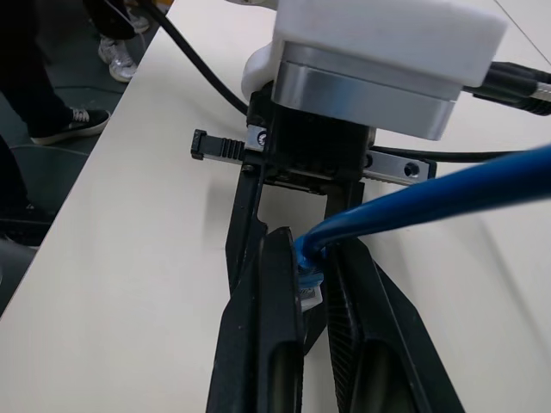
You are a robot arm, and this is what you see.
Of the spot at pixel (x=276, y=157) and the spot at pixel (x=287, y=27), the one nearer the lens is the spot at pixel (x=287, y=27).
Of the spot at pixel (x=358, y=282) and the spot at pixel (x=122, y=287), the one nearer the lens is the spot at pixel (x=358, y=282).
Of the spot at pixel (x=57, y=238) and the spot at pixel (x=261, y=125), the one nearer the lens is the spot at pixel (x=261, y=125).
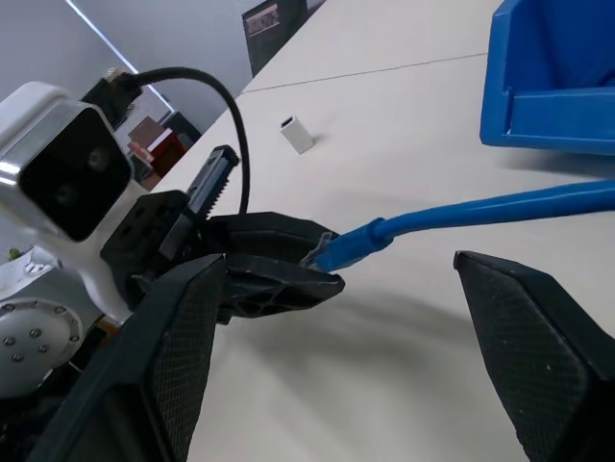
Of the spot at pixel (x=118, y=249) and the spot at pixel (x=367, y=397), the one nearer the lens is the spot at pixel (x=118, y=249).
Of the spot at pixel (x=61, y=335) and the spot at pixel (x=249, y=303), the one nearer the lens is the spot at pixel (x=249, y=303).
